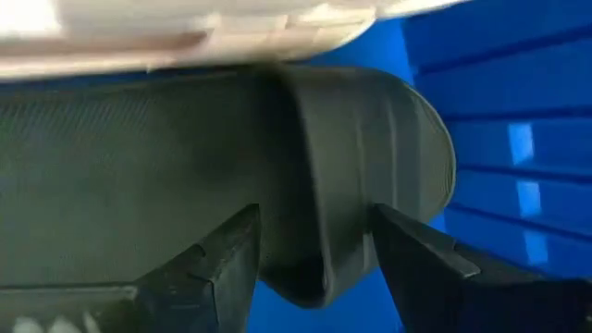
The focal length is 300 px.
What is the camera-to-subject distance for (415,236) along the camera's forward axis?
7.8 cm

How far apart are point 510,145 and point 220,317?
0.17m

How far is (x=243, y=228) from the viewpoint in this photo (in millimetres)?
80

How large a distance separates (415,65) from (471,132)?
0.06 m

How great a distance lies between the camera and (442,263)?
0.07 metres

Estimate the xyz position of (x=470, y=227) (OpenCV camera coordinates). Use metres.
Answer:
(0.115, 0.041, 0.195)

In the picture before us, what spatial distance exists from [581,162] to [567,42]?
55 mm

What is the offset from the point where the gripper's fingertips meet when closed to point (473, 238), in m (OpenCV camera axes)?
(0.107, 0.030, 0.087)

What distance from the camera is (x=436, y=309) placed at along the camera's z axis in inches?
2.70

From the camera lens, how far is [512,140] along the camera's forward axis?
0.527 feet

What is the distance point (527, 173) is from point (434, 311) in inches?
5.17

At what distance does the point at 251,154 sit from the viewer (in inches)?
5.46

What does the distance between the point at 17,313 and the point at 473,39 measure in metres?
0.20

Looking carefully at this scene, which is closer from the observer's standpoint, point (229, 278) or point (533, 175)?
point (229, 278)

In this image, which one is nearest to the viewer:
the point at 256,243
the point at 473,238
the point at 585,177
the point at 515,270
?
the point at 515,270

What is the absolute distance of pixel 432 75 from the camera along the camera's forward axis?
189 millimetres

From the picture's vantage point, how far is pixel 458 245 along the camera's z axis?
7.3cm

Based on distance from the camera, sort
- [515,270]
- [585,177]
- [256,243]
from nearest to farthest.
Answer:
[515,270]
[256,243]
[585,177]

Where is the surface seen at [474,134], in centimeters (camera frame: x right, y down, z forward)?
(10.7, -1.8, 17.7)

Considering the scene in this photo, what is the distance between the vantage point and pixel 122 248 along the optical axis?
0.12 m

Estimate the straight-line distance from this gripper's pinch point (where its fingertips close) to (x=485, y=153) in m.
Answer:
0.12

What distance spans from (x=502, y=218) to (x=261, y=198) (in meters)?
0.14

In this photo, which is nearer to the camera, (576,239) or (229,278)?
(229,278)

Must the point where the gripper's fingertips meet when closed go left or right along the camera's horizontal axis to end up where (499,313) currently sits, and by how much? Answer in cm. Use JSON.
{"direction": "right", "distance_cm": 2.5}

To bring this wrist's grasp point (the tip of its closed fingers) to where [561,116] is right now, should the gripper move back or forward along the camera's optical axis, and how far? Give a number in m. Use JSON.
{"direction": "forward", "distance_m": 0.030}

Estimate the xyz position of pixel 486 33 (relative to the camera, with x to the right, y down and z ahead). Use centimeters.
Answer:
(10.0, -6.8, 15.6)
